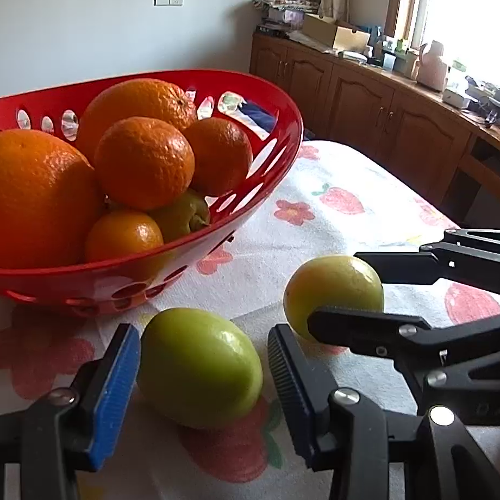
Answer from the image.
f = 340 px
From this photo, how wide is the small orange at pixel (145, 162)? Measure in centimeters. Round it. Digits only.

4

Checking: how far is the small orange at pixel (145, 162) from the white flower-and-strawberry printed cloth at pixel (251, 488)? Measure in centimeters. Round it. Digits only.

15

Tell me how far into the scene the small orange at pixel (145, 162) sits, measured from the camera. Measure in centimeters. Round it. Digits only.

13

